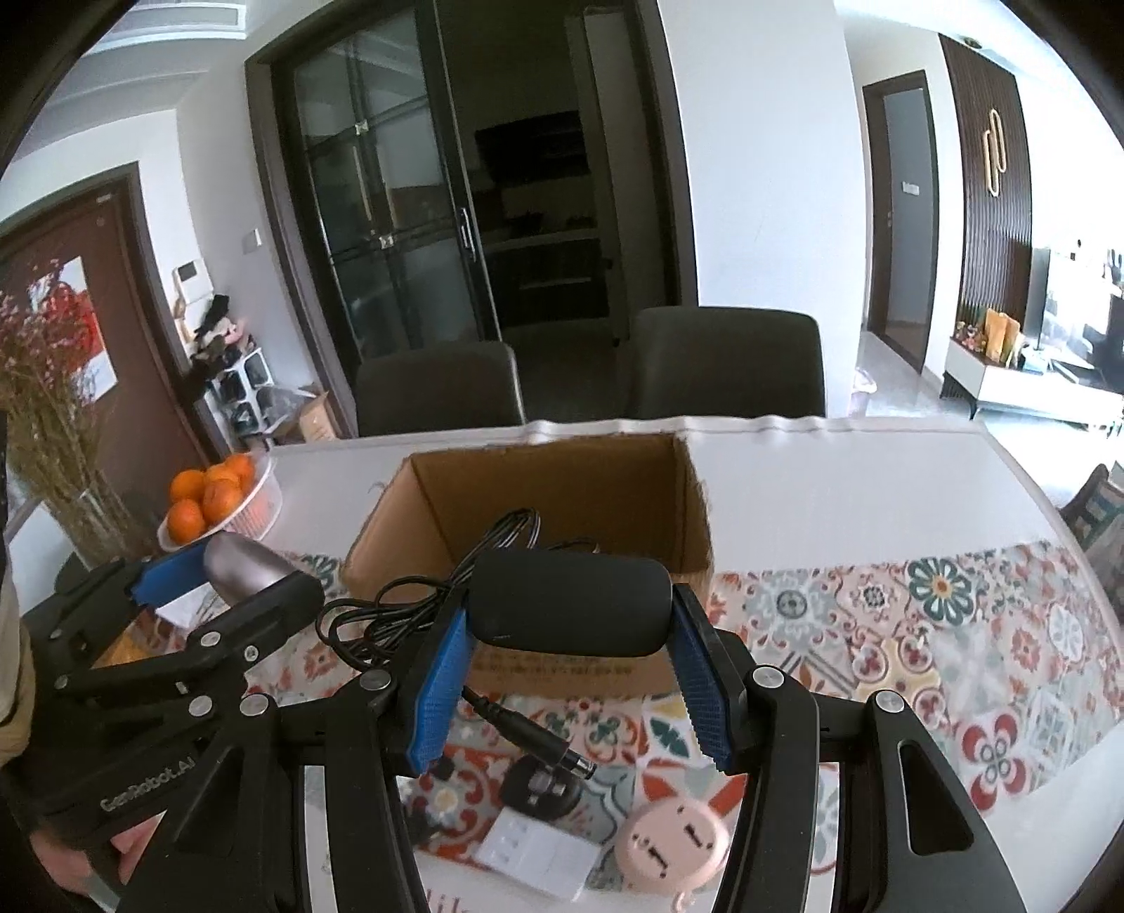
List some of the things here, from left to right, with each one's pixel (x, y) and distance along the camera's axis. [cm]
1. orange fruit: [222, 496], 48.1 cm
2. orange fruit: [242, 464], 60.8 cm
3. white plastic basket: [258, 512], 54.1 cm
4. black chair: [457, 385], 73.3 cm
5. cardboard box: [632, 495], 35.8 cm
6. black chair: [747, 362], 72.6 cm

